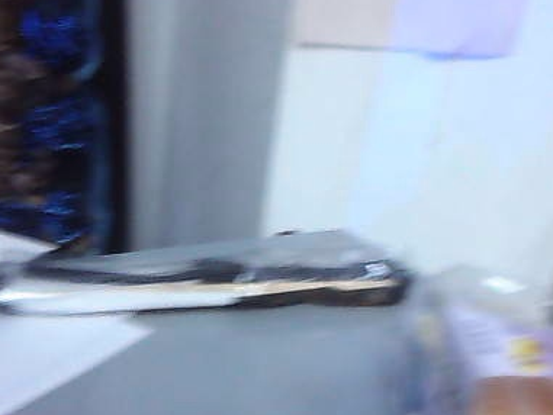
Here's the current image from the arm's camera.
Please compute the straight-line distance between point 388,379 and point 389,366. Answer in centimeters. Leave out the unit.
1.2
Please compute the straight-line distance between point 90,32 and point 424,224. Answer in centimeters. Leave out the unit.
37.8
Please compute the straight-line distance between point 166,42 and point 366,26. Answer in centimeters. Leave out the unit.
21.5
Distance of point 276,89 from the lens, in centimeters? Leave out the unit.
53.9
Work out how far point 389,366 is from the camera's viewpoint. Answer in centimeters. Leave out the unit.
29.2
